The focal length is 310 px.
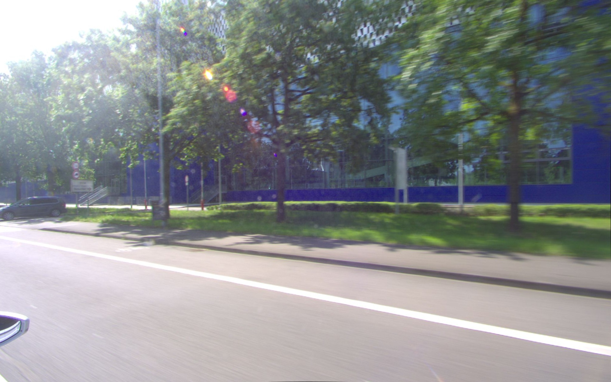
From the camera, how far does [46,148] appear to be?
30546 mm

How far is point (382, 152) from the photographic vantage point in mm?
49861

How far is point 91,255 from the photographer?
855 cm

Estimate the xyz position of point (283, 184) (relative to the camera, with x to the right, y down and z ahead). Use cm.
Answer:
(-117, -63, 1608)

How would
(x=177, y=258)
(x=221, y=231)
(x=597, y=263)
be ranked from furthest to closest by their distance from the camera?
(x=221, y=231)
(x=177, y=258)
(x=597, y=263)

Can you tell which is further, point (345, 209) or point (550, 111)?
point (345, 209)

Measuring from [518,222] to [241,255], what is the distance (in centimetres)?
919

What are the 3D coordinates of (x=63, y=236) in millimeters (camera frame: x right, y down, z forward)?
(-10443, 1621, 13476)

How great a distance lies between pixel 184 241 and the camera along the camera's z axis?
34.3 feet

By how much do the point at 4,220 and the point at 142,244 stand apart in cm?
2079

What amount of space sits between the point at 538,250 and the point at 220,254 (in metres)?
8.00

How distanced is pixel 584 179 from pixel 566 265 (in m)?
26.2

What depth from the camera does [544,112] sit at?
35.3ft

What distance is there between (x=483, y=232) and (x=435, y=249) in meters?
4.38

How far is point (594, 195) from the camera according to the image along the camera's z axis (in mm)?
25202

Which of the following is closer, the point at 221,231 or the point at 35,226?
the point at 221,231

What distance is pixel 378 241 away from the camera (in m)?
9.34

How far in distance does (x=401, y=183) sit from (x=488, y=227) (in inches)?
263

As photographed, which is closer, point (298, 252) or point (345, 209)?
point (298, 252)

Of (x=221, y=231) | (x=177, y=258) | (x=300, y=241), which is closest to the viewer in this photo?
(x=177, y=258)

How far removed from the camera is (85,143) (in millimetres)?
20712

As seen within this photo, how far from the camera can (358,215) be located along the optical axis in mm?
19100

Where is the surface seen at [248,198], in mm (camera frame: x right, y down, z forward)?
(-8393, 220, 45653)
